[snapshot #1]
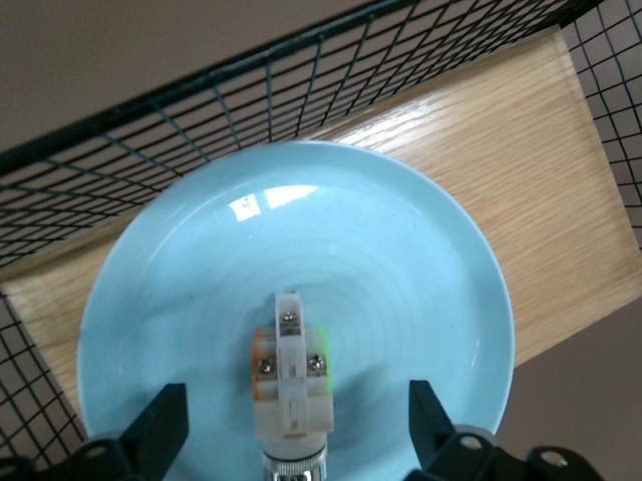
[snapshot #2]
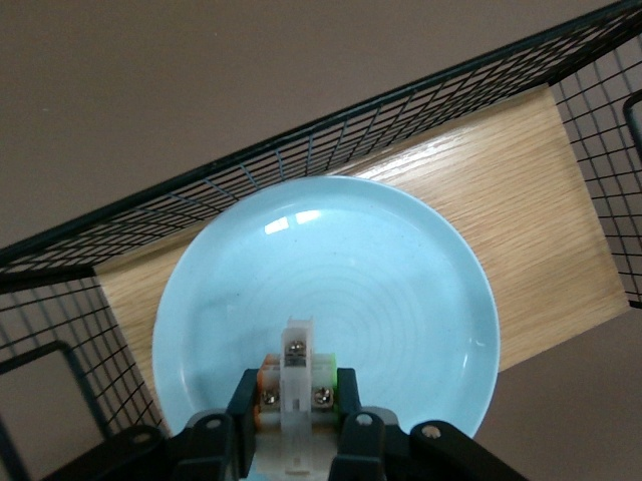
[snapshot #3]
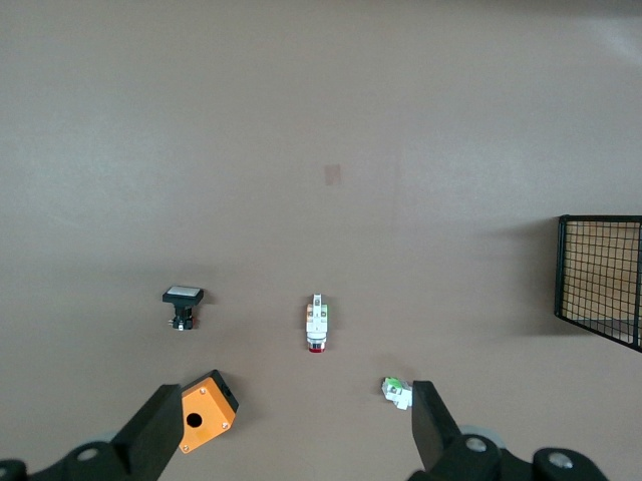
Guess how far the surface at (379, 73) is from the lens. 56.5 centimeters
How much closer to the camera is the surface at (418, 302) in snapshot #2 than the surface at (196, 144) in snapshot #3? 34.0 centimeters
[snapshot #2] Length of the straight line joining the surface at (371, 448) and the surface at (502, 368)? 16.9 centimeters
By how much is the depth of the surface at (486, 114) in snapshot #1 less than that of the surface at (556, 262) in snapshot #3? 39.9 centimeters
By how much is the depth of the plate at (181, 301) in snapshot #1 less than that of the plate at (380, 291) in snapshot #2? 5.5 centimeters
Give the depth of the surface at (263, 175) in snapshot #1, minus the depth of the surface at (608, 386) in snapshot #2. -25.5 centimeters
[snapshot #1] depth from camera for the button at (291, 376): 14.4 centimeters
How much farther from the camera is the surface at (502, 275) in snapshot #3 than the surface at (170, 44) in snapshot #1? 27.6 centimeters
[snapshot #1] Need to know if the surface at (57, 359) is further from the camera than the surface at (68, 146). yes
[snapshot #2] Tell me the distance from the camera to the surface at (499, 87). 20.0 centimeters
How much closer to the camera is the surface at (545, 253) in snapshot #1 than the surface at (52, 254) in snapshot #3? 37.4 centimeters
